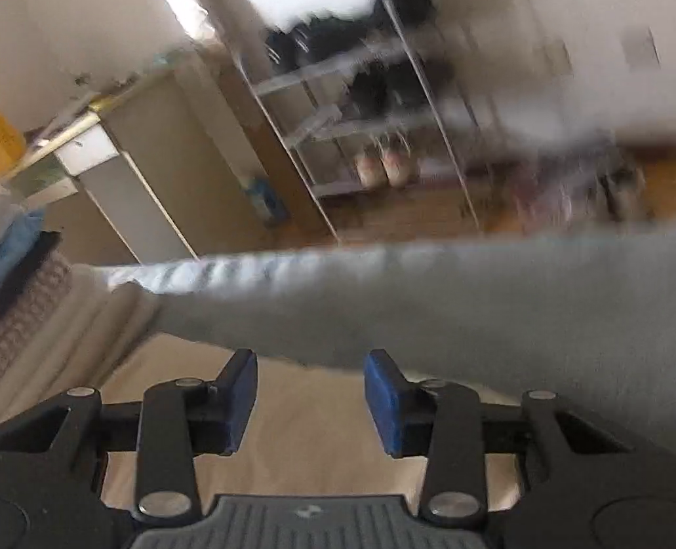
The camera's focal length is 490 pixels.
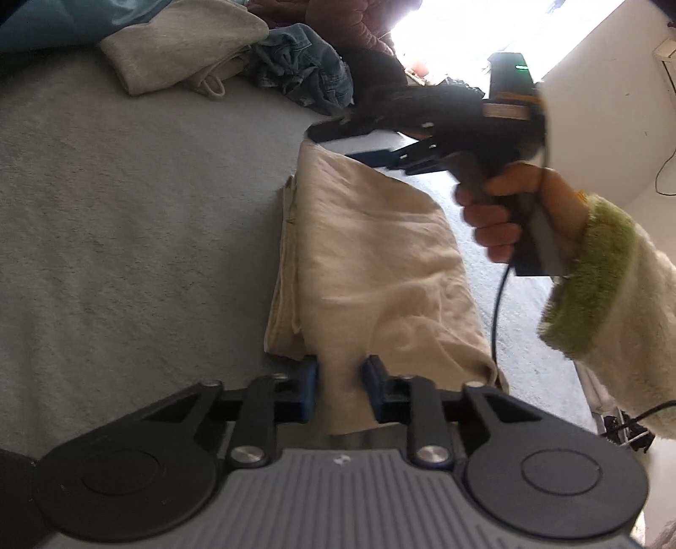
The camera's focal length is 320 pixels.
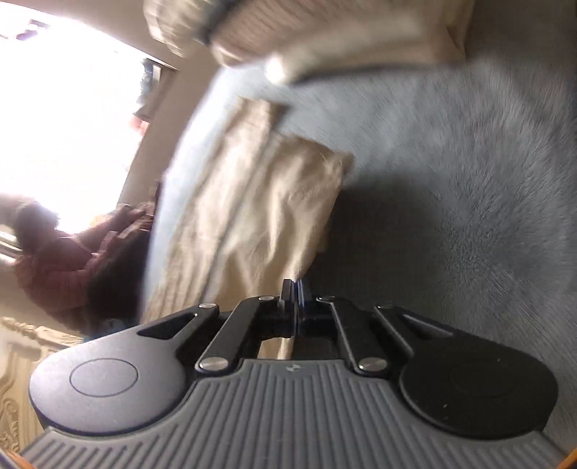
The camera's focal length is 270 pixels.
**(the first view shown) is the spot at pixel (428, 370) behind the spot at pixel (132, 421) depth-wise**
Yes

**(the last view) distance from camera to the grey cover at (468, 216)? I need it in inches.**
Around 5.7 in

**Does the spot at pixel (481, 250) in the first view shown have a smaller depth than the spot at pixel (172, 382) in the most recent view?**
No

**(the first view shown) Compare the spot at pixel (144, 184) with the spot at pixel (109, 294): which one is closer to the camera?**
The spot at pixel (109, 294)

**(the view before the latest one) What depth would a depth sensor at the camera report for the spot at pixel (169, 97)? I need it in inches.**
Around 10.9 in

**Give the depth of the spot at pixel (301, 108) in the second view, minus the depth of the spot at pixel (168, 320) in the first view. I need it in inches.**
4.4 in

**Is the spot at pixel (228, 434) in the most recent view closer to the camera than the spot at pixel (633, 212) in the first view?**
Yes

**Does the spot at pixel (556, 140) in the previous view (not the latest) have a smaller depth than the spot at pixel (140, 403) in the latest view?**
No

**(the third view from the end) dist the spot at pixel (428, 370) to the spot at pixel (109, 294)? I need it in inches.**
Around 11.3 in

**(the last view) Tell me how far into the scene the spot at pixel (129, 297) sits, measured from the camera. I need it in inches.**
Around 29.3 in

